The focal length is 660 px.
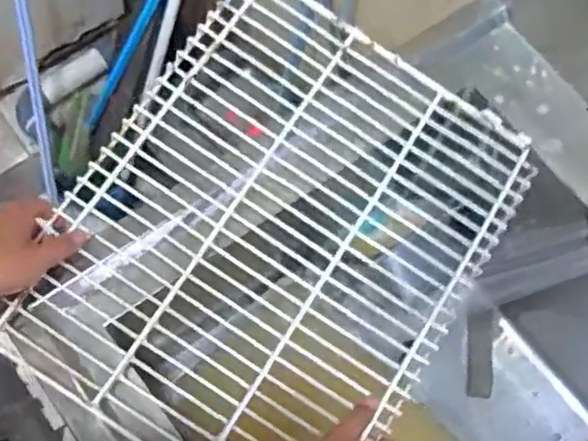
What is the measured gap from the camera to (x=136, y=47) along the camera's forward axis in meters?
1.319

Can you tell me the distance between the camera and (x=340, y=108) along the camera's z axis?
736mm

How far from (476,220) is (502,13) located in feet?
0.849

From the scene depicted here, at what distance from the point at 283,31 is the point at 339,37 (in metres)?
0.066

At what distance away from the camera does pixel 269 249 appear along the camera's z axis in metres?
0.674

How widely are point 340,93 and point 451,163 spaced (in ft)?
0.467

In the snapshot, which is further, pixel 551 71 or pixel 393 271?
pixel 551 71

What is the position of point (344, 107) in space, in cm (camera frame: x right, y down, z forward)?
(5.3, -12.0, 73.7)

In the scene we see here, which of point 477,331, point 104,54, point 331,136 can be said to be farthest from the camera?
point 104,54

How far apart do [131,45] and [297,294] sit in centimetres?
85.3

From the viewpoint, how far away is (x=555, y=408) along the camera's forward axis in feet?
3.042

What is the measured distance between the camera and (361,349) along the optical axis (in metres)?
0.646

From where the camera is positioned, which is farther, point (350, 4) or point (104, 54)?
point (104, 54)

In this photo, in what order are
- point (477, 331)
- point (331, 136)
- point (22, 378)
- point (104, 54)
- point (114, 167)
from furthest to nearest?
point (104, 54)
point (22, 378)
point (477, 331)
point (331, 136)
point (114, 167)

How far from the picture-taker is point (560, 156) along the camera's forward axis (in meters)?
0.762

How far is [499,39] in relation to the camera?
0.794 metres

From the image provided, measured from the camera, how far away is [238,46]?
727 mm

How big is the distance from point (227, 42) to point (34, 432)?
978 mm

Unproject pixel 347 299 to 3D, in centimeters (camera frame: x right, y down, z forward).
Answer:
(5.3, 8.0, 65.8)

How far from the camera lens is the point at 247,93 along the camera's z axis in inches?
28.11

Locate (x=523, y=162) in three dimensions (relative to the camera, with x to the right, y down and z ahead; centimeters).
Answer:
(24.5, -6.0, 74.3)

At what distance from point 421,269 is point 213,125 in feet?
0.856

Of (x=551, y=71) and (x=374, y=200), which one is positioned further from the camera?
(x=551, y=71)
